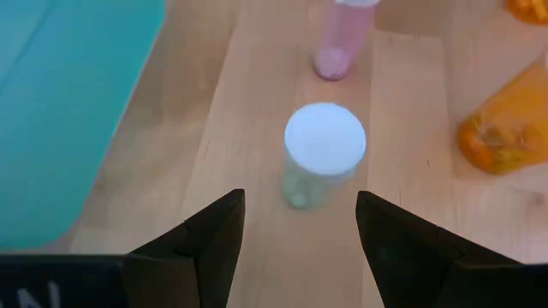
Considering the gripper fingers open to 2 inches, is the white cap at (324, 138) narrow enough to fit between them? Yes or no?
yes
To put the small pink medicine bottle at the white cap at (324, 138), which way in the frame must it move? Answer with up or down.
down
